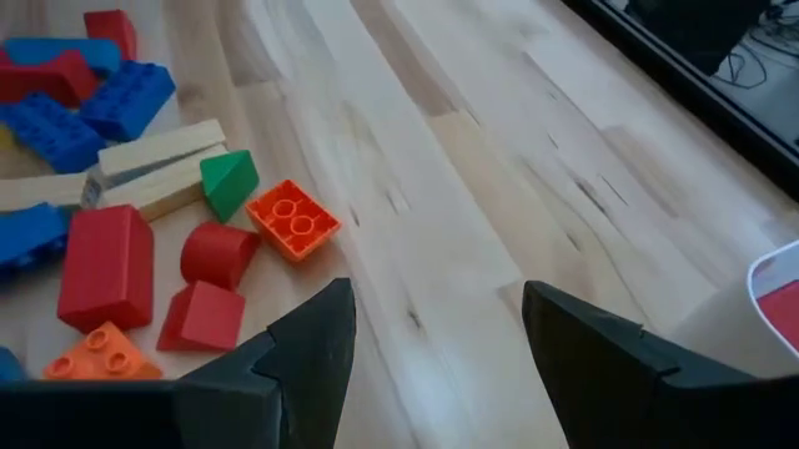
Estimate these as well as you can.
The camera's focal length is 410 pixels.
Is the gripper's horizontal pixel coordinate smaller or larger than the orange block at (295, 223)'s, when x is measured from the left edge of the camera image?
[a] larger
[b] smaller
[a]
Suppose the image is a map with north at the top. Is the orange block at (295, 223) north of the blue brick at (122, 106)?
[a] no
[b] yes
[a]
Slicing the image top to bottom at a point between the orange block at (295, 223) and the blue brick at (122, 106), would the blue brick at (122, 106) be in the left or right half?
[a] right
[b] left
[b]
